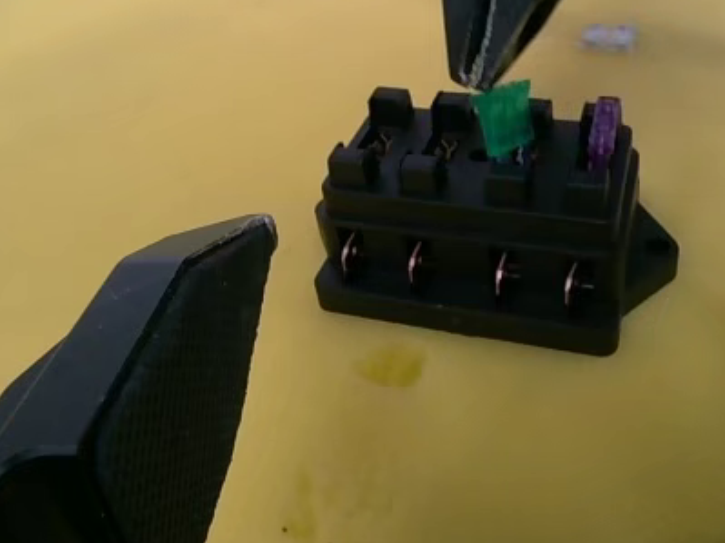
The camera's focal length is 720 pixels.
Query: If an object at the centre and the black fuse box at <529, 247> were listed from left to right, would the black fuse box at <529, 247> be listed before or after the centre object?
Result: After
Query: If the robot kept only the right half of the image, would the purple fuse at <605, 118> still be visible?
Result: Yes
